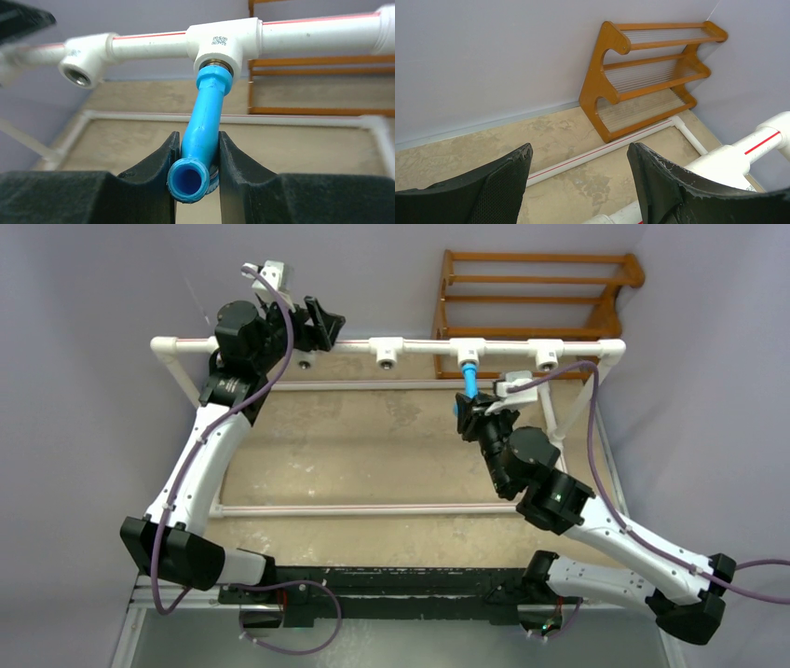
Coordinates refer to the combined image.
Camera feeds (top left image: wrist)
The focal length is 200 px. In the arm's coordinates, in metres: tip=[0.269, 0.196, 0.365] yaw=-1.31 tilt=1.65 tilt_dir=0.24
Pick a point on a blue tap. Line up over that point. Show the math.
Blue tap: pixel (205, 117)
Going straight down, the gripper lands at: (198, 136)
Gap right in the image ≈ 0.012 m
Gap up in the image ≈ -0.006 m, after correcting for the viewing angle (in raw pixels, the point is above the landing spot)
Image right, in the arm's axes = (cos(yaw), sin(yaw)) = (cos(-1.31), sin(-1.31)) = (0.258, -0.966)
Image up, in the arm's axes = (-sin(yaw), cos(yaw)) = (0.966, 0.258)
Move = gap right × image right + gap up × image up = 0.012 × (0.258, -0.966) + (-0.006) × (0.966, 0.258) = (-0.003, -0.013) m
Goal = tip + move = (0.269, 0.196) + (-0.003, -0.013) = (0.266, 0.183) m
Distance to move = √((-0.003)² + (-0.013)²) = 0.013 m
Already lined up (within 0.02 m)? 0.013 < 0.02, so yes
